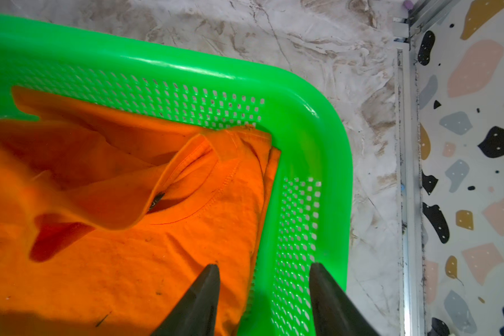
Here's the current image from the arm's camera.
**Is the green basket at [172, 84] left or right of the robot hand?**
left

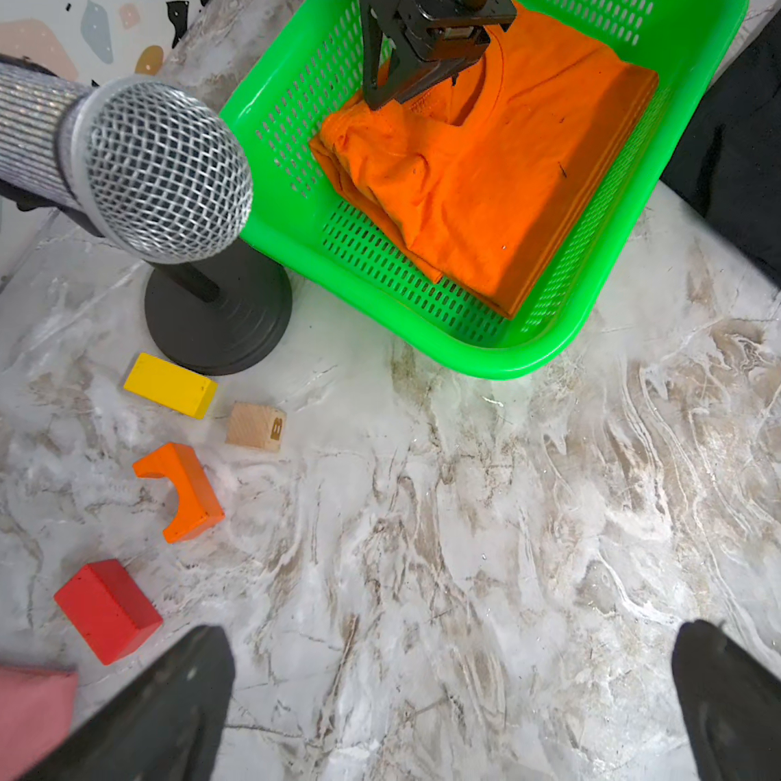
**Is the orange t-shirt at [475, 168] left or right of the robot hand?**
right

